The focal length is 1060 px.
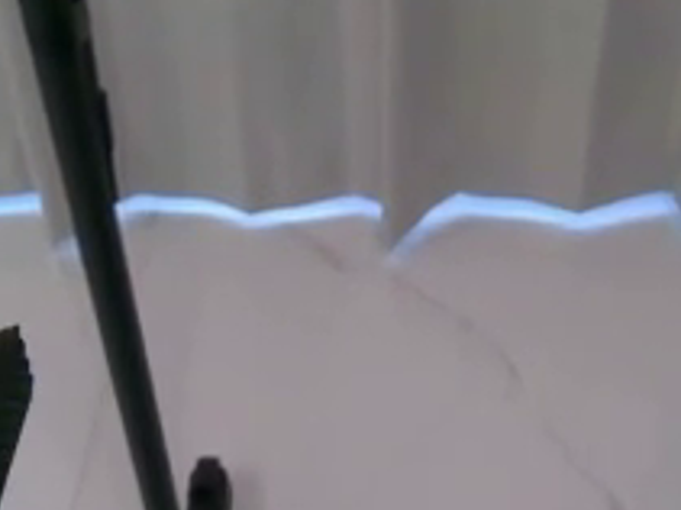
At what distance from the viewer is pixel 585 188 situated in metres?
1.337

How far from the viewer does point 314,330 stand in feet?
3.942

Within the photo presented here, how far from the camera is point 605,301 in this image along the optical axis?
123.4 cm

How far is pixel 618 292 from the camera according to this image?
1.251 m

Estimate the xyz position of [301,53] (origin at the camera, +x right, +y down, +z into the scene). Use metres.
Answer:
(-0.043, -0.234, 1.265)

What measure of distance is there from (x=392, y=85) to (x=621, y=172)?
331 millimetres

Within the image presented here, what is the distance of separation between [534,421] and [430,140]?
15.51 inches

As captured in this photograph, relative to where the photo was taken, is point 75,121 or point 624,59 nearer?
point 75,121

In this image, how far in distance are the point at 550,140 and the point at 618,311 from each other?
0.235 m

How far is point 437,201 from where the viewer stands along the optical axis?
4.423 feet

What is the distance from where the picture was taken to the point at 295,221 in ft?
4.520

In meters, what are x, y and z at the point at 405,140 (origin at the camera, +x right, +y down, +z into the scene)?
(0.079, -0.133, 1.269)

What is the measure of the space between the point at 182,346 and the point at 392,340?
0.780ft

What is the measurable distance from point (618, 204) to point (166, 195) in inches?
23.21

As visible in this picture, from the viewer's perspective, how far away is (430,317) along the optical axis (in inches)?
47.85

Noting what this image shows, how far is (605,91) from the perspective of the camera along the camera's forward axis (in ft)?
4.151

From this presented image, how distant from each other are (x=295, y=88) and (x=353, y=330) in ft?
1.009

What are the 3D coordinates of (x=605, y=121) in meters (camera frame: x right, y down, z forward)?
(0.323, -0.159, 1.290)

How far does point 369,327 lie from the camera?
120.1 centimetres

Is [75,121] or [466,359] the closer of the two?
[75,121]
